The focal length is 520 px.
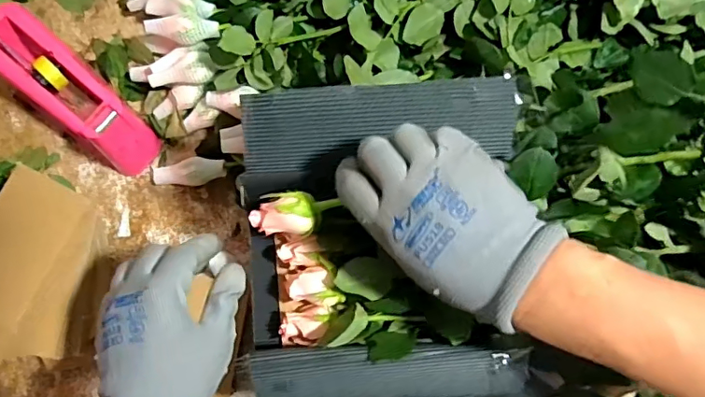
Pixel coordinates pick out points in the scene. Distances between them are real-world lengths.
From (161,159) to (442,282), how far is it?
1.280 ft

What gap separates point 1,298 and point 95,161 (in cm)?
20.2

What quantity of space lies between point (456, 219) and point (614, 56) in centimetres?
42.7

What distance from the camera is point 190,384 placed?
0.322 metres

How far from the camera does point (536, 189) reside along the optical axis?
420 mm

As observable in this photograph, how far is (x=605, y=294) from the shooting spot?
0.309m

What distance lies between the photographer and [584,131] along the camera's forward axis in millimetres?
409

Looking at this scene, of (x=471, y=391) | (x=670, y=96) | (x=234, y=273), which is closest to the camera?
(x=234, y=273)

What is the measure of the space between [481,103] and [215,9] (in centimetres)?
31.5

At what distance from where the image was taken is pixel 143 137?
0.555m

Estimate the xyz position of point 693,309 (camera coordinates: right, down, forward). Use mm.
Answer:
(178, 59, 306)

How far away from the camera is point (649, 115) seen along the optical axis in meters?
0.373

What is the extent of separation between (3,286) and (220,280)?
0.225 metres

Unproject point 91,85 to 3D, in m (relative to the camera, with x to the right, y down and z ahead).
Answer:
(-0.279, -0.121, 0.526)

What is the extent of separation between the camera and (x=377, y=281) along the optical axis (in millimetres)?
413

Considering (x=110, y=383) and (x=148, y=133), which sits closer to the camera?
(x=110, y=383)

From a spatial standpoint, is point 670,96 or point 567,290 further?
point 670,96

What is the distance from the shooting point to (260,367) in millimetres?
398

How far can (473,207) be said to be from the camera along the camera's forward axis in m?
0.322

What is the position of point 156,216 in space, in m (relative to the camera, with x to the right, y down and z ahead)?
(-0.227, 0.021, 0.577)

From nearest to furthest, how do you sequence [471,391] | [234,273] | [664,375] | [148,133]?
[664,375] < [234,273] < [471,391] < [148,133]

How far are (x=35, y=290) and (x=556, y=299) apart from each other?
0.416 m

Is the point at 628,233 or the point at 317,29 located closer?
the point at 628,233
